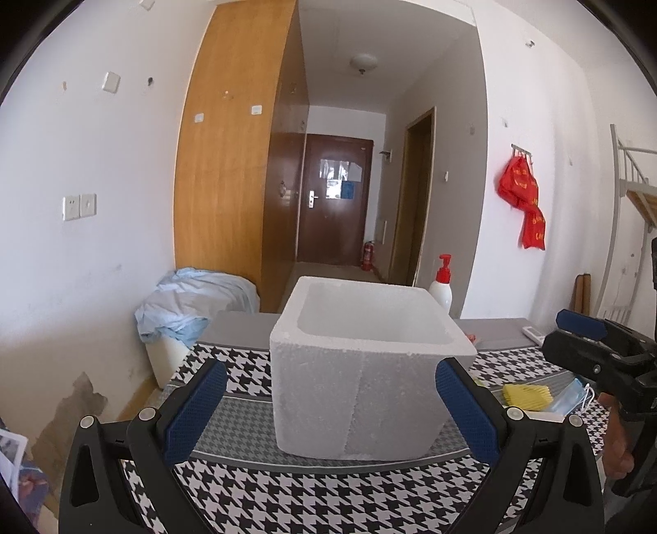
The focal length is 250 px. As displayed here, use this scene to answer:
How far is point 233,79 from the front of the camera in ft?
3.395

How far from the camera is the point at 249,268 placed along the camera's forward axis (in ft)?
4.718

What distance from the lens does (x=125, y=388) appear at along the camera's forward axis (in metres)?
0.848

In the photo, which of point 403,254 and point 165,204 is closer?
point 165,204

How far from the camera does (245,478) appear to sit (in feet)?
0.662

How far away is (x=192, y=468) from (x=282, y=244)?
2177 millimetres

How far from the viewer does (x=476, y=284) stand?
4.651 ft

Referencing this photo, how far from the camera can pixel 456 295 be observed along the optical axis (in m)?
1.554

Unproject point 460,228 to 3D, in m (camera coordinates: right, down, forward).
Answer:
(0.882, -0.391, 1.532)

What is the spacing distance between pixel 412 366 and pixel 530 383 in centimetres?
39.4

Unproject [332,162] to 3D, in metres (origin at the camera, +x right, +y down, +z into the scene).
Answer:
(0.028, -1.887, 3.527)

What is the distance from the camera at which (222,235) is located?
1362 millimetres

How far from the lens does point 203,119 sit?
3.643ft

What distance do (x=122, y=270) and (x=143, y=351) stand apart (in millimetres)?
460

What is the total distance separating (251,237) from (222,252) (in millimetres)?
207

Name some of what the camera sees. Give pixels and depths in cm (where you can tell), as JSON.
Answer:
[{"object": "white foam box", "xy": [361, 369], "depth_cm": 19.2}, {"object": "houndstooth cloth", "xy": [328, 501], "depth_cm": 18.8}, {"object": "blue face mask", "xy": [570, 396]}, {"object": "yellow sponge", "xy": [527, 396], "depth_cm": 30.9}]

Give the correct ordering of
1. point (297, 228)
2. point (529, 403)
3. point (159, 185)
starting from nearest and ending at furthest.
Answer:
1. point (529, 403)
2. point (159, 185)
3. point (297, 228)

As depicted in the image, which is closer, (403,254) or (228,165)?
(228,165)
